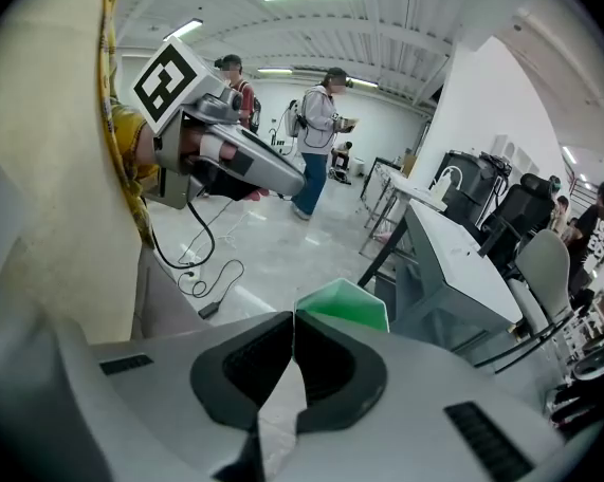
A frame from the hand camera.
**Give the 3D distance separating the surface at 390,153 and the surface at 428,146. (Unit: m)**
3.47 m

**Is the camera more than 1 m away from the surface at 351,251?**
yes

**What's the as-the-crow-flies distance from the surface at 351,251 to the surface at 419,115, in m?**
4.97 m

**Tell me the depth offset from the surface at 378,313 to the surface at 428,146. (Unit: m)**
1.29 m

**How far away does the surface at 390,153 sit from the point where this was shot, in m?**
4.21 m

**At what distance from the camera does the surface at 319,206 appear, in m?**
2.26 m

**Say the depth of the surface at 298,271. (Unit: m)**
1.25 m

